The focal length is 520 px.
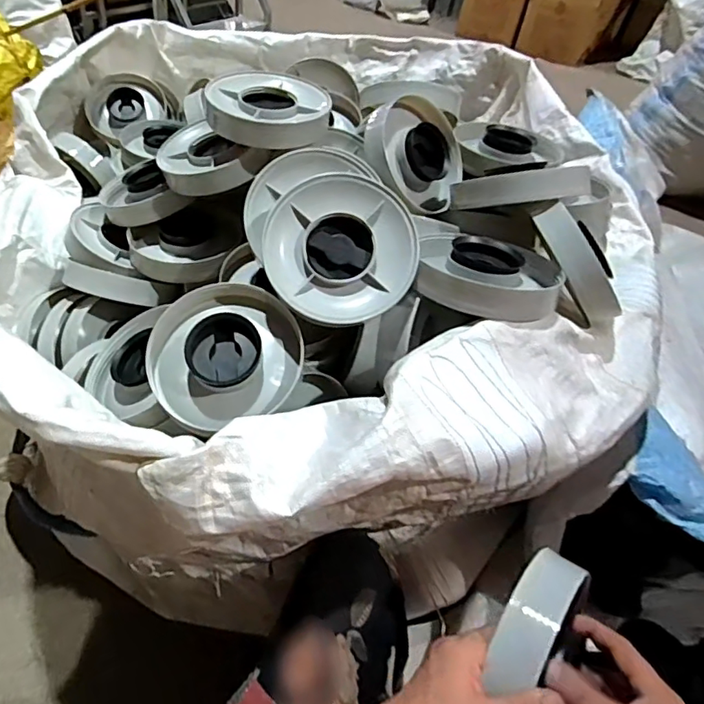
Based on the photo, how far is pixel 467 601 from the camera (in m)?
0.748

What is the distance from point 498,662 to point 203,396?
31.6cm

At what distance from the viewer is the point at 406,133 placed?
0.643m

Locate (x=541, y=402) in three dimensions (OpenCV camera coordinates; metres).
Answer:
(0.172, 0.041, 0.522)

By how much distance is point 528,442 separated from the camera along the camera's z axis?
1.621 feet

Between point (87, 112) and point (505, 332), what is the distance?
92.8cm

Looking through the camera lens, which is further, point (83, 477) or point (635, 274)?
point (635, 274)

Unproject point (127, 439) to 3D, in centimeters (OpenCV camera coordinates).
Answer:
(-19.3, 7.1, 43.1)

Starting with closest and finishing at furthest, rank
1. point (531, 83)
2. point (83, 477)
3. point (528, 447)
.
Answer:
point (528, 447)
point (83, 477)
point (531, 83)

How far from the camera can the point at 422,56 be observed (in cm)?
129.0

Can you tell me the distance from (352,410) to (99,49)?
3.099 ft

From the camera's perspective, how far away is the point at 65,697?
0.778 m

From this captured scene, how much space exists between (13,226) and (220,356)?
1.269ft

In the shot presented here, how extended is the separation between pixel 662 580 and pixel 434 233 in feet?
1.821

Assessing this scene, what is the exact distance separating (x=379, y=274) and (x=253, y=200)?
0.161m

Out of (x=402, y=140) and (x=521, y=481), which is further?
(x=402, y=140)

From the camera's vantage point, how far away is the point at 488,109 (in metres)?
1.261

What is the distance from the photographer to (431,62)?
127.2 centimetres

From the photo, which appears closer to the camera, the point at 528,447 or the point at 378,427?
the point at 378,427

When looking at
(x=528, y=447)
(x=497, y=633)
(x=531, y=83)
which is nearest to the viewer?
(x=497, y=633)

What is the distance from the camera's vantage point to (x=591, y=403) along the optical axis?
56.9 centimetres

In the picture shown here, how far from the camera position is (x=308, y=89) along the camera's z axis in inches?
24.93

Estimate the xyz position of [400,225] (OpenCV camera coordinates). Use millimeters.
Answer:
(47, -135, 530)
